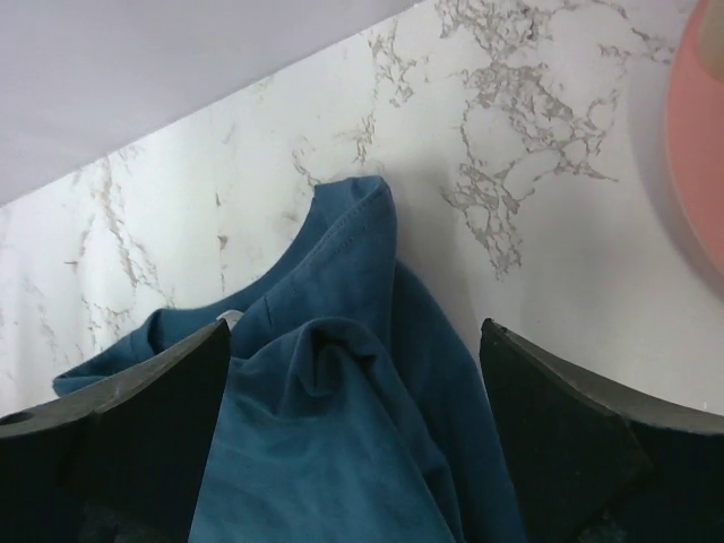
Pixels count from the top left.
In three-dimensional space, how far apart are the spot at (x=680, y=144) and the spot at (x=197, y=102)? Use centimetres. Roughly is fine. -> The actual distance between the spot at (x=680, y=144) and the spot at (x=197, y=102) is close to 25 centimetres.
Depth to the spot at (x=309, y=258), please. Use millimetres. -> The z-distance from the camera to the spot at (x=309, y=258) is 174 millimetres.
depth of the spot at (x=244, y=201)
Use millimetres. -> The camera sees the spot at (x=244, y=201) at a depth of 249 millimetres.
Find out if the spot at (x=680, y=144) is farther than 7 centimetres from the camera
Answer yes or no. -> yes
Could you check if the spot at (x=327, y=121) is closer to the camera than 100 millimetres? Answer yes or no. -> no
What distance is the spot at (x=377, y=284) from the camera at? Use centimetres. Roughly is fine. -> Along the camera's viewing axis, the spot at (x=377, y=284) is 16 centimetres out.
